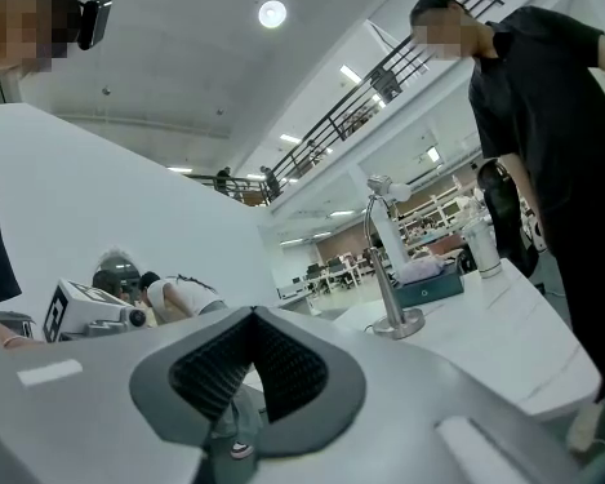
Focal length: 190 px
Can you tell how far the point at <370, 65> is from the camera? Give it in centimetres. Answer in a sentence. Looking through the camera, the point at <370, 65> is about 435.7 centimetres away.
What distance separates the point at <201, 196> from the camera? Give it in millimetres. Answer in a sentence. The point at <201, 196> lies at roughly 2144 millimetres from the camera.
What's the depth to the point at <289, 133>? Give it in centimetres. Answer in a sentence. Measured from the camera, the point at <289, 133> is 626.3 centimetres away.
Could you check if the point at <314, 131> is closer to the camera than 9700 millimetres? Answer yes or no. yes
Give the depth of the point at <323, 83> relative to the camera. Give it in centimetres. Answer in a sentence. From where the picture was taken, the point at <323, 83> is about 462.4 centimetres away.
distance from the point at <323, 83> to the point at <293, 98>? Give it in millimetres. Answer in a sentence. The distance separating the point at <323, 83> and the point at <293, 98> is roughly 1324 millimetres.
